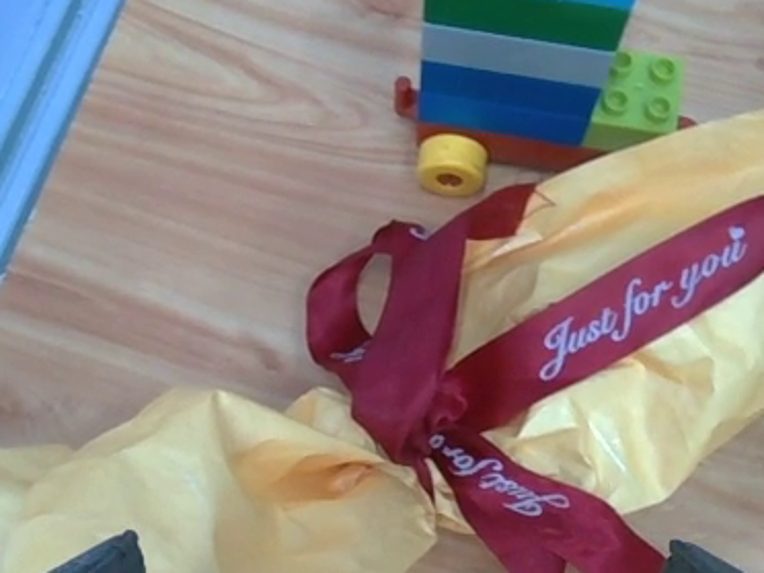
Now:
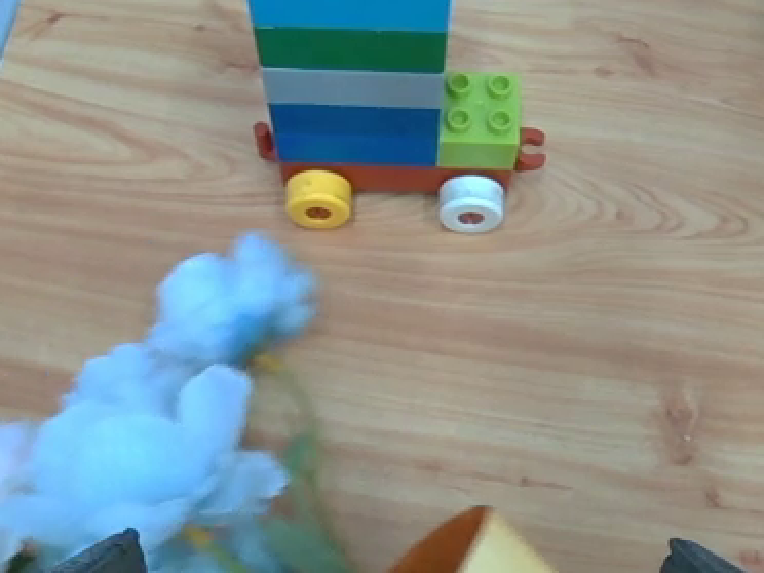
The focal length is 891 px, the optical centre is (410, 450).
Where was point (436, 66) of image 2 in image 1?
[610, 44]
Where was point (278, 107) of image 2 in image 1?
[432, 66]
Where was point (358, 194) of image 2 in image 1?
[493, 163]
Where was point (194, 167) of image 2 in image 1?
[324, 113]
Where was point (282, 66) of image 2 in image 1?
[449, 25]
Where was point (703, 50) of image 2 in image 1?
out of view
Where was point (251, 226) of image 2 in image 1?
[375, 184]
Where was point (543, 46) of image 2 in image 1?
[703, 27]
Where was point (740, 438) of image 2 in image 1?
out of view
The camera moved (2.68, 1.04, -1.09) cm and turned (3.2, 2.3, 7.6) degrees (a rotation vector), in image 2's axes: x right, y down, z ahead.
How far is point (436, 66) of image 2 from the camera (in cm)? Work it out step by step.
Match in image 1: (610, 44)
Lens distortion: small
Corrected for the turn = (610, 44) rotated by (-3.2, -2.3, -7.6) degrees = (518, 85)
Disparity in x = 518 − 436 = 82 px
Pixels from centre = 518 − 410 = 108 px
Depth = (focal length × move right − pixels from centre × move ahead) / disparity = (891 × 2.68 − 108 × (-1.09)) / 82 = (2387.88 − (-117.72)) / 82 = 2505.6 / 82 = 30.6 cm
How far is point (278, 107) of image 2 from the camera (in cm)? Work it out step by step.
Match in image 1: (432, 66)
Lens distortion: small
Corrected for the turn = (432, 66) rotated by (-3.2, -2.3, -7.6) degrees = (350, 126)
Disparity in x = 350 − 278 = 72 px
Pixels from centre = 350 − 410 = -60 px
Depth = (focal length × move right − pixels from centre × move ahead) / disparity = (891 × 2.68 − (-60) × (-1.09)) / 72 = (2387.88 − 65.4) / 72 = 2322.48 / 72 = 32.3 cm
